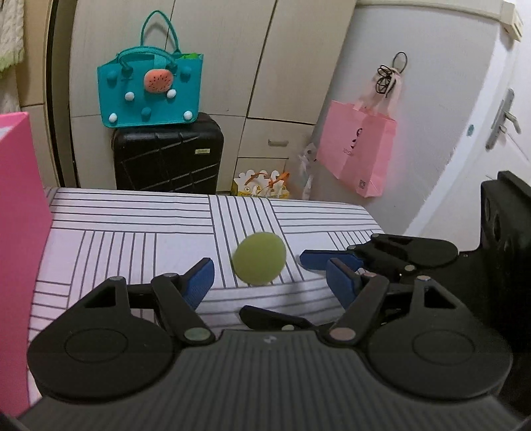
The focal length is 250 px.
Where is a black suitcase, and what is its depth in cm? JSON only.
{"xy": [165, 155], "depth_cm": 68.7}
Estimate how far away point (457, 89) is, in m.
0.47
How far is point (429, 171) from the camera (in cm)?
59.4
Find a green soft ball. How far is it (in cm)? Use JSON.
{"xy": [259, 259], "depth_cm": 18.4}
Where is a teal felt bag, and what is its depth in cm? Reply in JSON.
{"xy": [149, 92], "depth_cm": 58.1}
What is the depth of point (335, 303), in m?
0.20
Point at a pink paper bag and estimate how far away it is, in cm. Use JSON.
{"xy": [358, 149], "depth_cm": 77.3}
